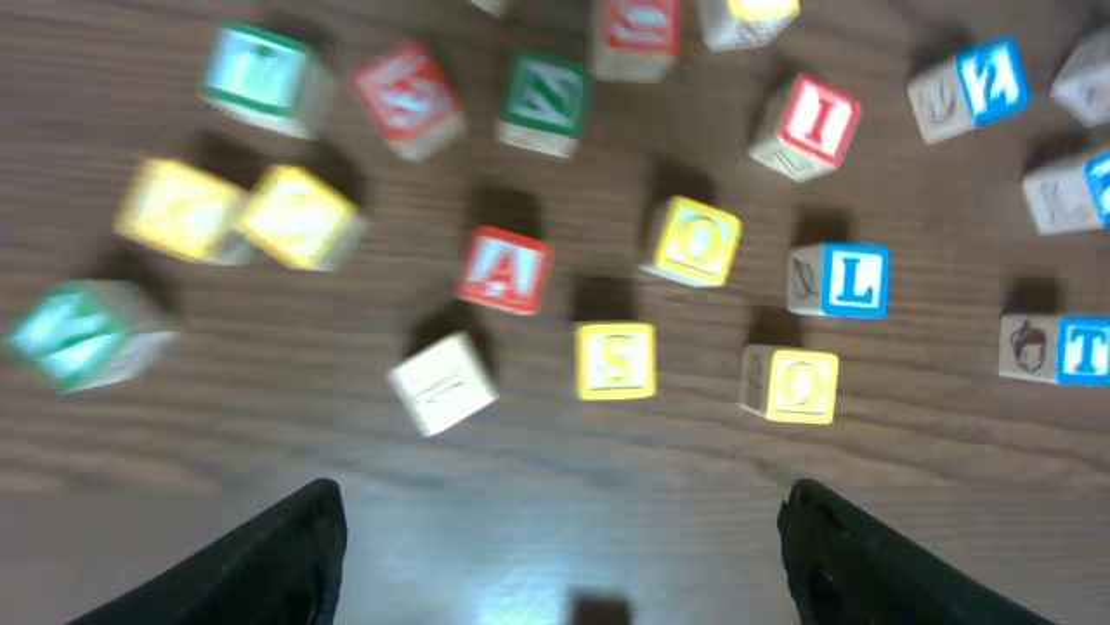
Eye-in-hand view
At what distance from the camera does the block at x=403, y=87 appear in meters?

0.213 meters

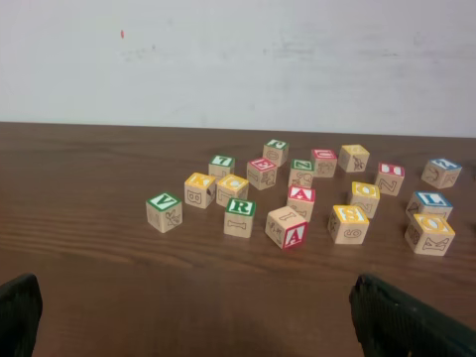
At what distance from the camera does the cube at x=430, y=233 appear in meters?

0.319 meters

